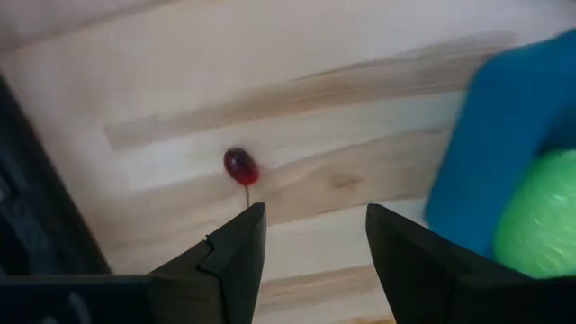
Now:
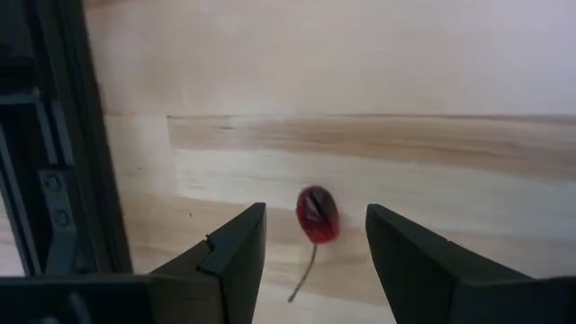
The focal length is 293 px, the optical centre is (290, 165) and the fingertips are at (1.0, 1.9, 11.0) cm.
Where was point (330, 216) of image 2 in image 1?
[250, 166]
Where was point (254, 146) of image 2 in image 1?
[182, 133]
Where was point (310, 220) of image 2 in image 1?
[236, 171]
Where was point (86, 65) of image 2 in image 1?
[11, 104]
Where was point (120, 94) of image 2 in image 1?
[52, 121]
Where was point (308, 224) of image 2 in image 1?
[236, 175]
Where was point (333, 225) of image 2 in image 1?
[254, 171]
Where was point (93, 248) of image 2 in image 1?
[70, 255]
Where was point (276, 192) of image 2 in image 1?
[208, 162]
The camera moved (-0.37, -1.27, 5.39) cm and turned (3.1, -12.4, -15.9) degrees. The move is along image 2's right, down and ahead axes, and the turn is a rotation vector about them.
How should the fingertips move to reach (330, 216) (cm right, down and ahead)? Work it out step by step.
In image 1: (250, 166)
Lens distortion: small
Without the rotation = (250, 166) rotated by (-3.1, 12.4, 15.9) degrees = (312, 179)
Shift in y = 179 - 216 = -37 px
Pixels from centre = 179 - 165 = 14 px
Depth = (focal length · move down - pixels from centre · move ahead) / shift = (293 · (-1.27) - 14 · 5.39) / (-37) = (-372.11 - 75.46) / (-37) = -447.57 / (-37) = 12.1 cm
Right of the camera = (x - centre x) · depth / focal length = (330 - 290) · 12.1 / 293 = 1.7 cm
Down from the camera = (y - centre y) · depth / focal length = (216 - 165) · 12.1 / 293 = 2.1 cm
From the fingertips = (right, down, depth) - fingertips = (1.7, 2.1, 12.1) - (1.0, 1.9, 11.0) = (0.7, 0.2, 1.1) cm
Between the fingers? maybe
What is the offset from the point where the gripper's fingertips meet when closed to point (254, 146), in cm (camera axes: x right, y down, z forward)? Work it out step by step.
In image 1: (182, 133)
Lens distortion: small
Without the rotation = (182, 133) rotated by (-3.1, 12.4, 15.9) degrees = (259, 132)
Shift in y = 132 - 146 = -14 px
Pixels from centre = 132 - 165 = -33 px
Depth = (focal length · move down - pixels from centre · move ahead) / shift = (293 · (-1.27) - (-33) · 5.39) / (-14) = (-372.11 - (-177.87)) / (-14) = -194.24 / (-14) = 13.9 cm
Right of the camera = (x - centre x) · depth / focal length = (254 - 290) · 13.9 / 293 = -1.7 cm
Down from the camera = (y - centre y) · depth / focal length = (146 - 165) · 13.9 / 293 = -0.9 cm
From the fingertips = (right, down, depth) - fingertips = (-1.7, -0.9, 13.9) - (1.0, 1.9, 11.0) = (-2.7, -2.8, 2.9) cm
Between the fingers? no
